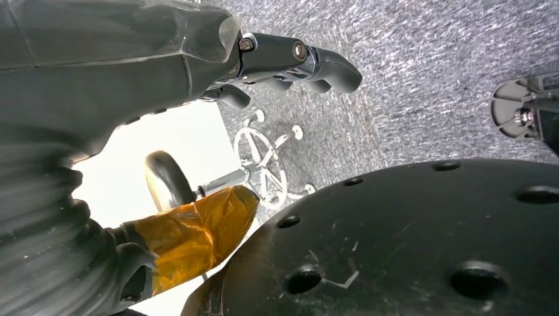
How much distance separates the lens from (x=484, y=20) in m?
0.600

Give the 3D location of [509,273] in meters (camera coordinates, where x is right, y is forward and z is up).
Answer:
(0.041, 0.050, -0.020)

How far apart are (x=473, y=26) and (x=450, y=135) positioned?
257mm

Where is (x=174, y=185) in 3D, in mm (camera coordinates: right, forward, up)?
(-365, 988, -90)

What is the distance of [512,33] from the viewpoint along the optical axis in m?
0.570

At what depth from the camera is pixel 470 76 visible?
0.650 meters

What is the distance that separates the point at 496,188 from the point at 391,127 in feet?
2.764

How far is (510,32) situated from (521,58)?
0.191ft

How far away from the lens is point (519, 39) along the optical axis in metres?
0.564

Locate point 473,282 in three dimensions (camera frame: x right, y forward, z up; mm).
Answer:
(37, 54, -23)

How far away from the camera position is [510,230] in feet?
0.197

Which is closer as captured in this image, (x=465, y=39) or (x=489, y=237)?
(x=489, y=237)

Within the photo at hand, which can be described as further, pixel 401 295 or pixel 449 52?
pixel 449 52

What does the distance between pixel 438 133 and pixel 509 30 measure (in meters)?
0.272

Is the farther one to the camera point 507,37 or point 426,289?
point 507,37

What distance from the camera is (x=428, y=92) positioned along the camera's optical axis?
0.744m

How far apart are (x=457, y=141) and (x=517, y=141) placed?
0.403ft

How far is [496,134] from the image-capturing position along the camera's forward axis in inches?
25.61

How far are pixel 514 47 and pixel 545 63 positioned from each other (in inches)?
2.48

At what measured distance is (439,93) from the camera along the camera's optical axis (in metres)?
0.722

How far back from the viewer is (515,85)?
56.8 cm
